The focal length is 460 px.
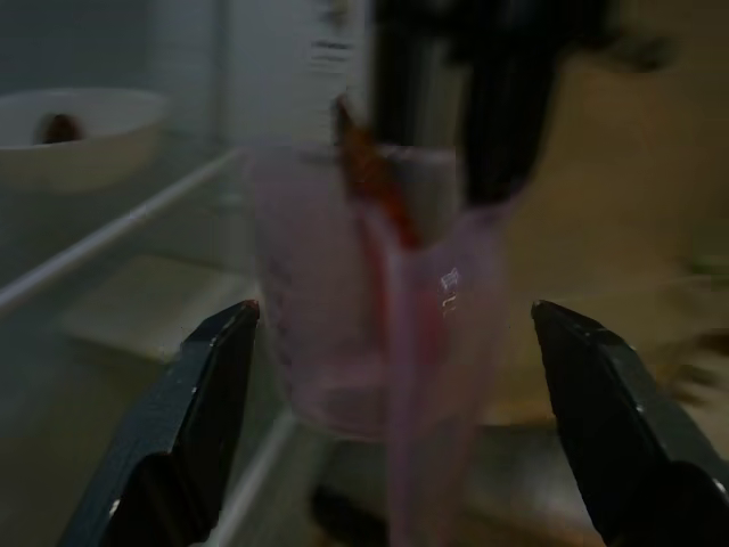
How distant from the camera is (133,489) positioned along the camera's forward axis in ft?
0.203

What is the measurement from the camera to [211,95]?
0.412 m

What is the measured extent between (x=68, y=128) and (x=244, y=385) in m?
0.368

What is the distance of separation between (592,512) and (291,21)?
0.393 metres

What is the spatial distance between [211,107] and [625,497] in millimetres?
436

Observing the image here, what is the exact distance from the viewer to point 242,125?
42.4cm

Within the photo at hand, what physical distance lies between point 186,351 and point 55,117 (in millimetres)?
377

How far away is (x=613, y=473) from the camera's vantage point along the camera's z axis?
74mm

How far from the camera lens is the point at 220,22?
375mm

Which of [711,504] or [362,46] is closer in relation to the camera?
[711,504]

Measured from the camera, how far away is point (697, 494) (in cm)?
6.1

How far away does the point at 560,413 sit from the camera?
0.092 m

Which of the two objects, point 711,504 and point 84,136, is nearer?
point 711,504

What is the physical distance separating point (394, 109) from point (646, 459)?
38.6cm

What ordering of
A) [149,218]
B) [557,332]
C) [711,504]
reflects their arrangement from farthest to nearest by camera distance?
1. [149,218]
2. [557,332]
3. [711,504]

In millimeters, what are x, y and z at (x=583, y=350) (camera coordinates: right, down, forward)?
(40, 14, 83)

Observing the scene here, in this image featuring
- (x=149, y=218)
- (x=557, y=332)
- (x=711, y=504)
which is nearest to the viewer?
(x=711, y=504)

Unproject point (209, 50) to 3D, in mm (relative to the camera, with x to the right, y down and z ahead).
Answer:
(-134, -194, 389)

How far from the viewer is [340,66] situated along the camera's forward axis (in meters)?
0.385

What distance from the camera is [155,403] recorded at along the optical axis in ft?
0.229

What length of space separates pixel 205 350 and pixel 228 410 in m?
0.012

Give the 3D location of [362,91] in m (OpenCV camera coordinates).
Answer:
(-0.002, -0.161, 0.398)
